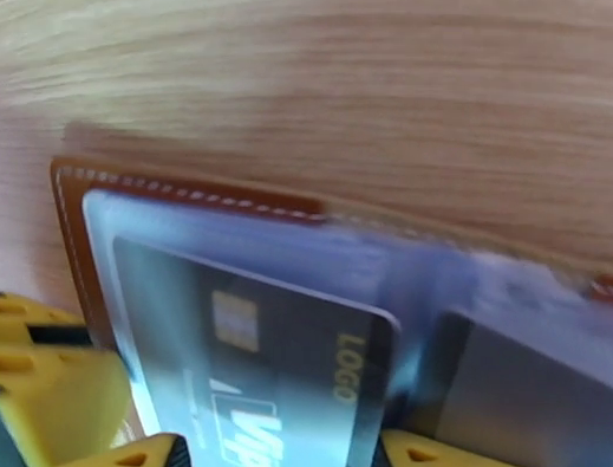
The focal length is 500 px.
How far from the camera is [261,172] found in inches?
3.19

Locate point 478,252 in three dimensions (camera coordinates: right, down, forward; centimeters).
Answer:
(2.6, 0.3, 7.1)

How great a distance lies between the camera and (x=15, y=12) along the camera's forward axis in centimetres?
8.4

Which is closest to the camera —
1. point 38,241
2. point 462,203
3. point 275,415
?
point 462,203

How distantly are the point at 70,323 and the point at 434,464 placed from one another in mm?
95

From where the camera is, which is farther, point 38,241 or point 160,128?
point 38,241

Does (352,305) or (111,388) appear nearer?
(352,305)

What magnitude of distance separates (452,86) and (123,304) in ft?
0.249

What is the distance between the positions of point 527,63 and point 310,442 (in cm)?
7.7

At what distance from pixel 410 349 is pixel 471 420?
18 millimetres

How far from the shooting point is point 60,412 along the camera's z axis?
84mm

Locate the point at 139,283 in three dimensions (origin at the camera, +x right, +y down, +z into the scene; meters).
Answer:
(-0.032, 0.010, 0.092)

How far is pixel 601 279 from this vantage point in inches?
2.60

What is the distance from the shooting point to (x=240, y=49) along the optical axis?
0.071 m

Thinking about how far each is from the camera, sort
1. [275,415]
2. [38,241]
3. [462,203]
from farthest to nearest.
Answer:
[38,241], [275,415], [462,203]

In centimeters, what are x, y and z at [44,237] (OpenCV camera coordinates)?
(-6.8, 0.2, 11.6)

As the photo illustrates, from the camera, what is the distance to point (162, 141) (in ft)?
0.281

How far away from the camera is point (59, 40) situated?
84 mm

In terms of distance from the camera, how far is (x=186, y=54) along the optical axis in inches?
2.97

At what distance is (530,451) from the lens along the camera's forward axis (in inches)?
2.85

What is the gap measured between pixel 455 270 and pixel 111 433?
83 mm

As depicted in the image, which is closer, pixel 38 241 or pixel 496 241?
pixel 496 241

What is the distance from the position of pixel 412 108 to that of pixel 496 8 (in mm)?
19
